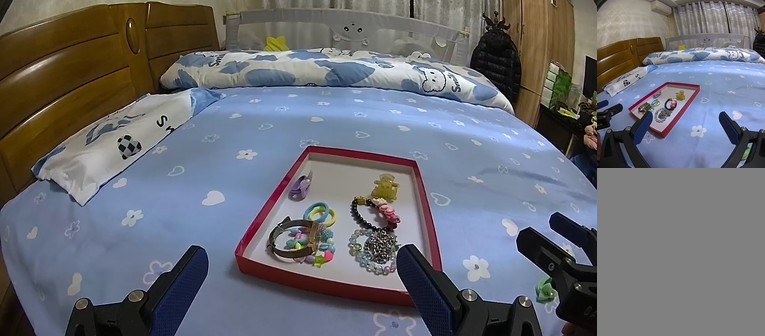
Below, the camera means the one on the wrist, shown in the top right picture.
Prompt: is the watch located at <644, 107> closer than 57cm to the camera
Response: Yes.

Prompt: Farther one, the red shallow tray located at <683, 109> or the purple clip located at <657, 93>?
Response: purple clip

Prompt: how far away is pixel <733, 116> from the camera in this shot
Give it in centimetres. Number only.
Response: 20.1

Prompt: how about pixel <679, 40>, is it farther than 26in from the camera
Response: Yes.

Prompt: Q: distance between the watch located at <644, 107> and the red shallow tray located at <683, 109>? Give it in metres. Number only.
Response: 0.156

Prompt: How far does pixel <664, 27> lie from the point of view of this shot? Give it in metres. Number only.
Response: 1.824

